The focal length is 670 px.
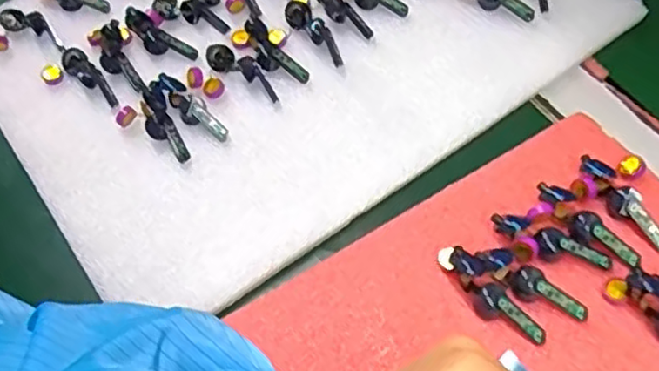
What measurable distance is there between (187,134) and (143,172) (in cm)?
3.2

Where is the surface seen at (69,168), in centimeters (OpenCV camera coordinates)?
(-14.5, -0.9, 36.7)

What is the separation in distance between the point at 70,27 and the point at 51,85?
4.7cm

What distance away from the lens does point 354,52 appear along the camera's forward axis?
15.63 inches

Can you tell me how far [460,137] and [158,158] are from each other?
0.541 ft

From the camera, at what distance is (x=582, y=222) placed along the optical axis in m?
0.323

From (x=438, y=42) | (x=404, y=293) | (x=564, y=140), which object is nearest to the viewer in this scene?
(x=404, y=293)

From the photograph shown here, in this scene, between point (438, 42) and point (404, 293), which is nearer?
point (404, 293)

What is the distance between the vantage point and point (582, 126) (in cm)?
36.5

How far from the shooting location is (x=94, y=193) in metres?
0.358

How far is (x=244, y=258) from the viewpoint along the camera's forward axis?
1.094ft

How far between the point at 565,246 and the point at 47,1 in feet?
1.141

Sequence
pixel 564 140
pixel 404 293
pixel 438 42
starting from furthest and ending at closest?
pixel 438 42 > pixel 564 140 > pixel 404 293

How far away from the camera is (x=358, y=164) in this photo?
1.172 feet

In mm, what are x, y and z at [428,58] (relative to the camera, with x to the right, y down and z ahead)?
(57, -73, 393)

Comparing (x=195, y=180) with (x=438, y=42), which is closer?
(x=195, y=180)

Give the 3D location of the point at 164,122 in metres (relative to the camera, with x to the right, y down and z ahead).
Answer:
(-0.092, -0.035, 0.369)

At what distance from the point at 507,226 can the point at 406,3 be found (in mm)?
162

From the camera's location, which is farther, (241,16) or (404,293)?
(241,16)

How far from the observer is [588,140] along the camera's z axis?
0.356 metres

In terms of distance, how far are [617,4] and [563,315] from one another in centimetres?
19.7

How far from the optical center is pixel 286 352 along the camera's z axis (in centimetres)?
30.9

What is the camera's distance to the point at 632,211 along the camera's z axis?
1.072 ft
